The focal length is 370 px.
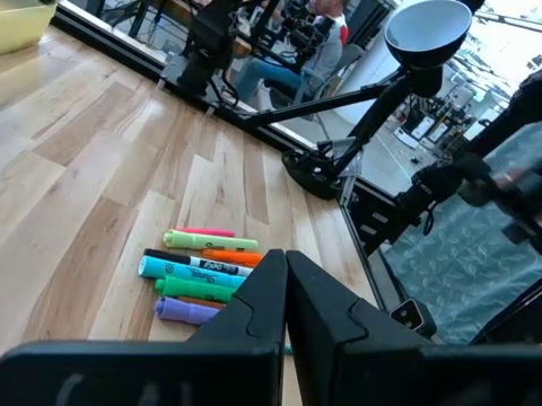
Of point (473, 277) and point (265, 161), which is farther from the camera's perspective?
point (473, 277)

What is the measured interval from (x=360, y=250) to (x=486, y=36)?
5.398 m

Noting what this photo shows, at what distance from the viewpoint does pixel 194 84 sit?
28.34 inches

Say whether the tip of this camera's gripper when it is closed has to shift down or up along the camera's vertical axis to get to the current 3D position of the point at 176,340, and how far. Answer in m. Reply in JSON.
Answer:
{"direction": "down", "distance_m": 0.096}

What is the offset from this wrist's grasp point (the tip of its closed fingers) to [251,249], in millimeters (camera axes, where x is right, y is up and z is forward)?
(-30, -37, 337)

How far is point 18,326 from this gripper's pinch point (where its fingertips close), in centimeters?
23.2

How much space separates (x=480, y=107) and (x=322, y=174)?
478.8cm

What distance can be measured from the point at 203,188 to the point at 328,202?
0.311 meters

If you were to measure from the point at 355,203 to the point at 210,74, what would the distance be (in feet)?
1.449

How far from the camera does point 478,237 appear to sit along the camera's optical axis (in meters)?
2.517

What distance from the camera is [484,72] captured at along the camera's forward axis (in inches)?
185.58

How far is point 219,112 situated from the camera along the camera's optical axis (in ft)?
2.481

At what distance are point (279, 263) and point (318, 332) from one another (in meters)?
0.026

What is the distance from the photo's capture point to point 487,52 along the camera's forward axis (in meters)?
4.752

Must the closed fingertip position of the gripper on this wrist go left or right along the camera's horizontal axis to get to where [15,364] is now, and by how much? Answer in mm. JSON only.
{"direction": "left", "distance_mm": 30}

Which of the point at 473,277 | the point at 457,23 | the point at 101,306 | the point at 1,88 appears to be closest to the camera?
the point at 101,306

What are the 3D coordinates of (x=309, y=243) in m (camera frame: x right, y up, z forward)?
(0.060, -0.062, 0.570)

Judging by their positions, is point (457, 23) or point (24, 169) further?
point (457, 23)

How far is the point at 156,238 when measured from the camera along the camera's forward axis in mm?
385

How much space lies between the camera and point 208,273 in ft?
1.186

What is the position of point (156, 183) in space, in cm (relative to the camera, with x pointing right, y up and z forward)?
(-14.6, 2.5, 46.0)

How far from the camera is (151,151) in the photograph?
51.0cm

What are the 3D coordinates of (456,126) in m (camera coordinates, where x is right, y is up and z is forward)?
(2.323, 0.954, 4.669)

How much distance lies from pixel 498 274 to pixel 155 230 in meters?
2.500

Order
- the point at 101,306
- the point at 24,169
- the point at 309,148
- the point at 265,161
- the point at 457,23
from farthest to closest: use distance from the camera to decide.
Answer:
the point at 309,148 > the point at 265,161 > the point at 457,23 > the point at 24,169 > the point at 101,306

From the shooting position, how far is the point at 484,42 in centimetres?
479.4

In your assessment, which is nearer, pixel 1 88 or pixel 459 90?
pixel 1 88
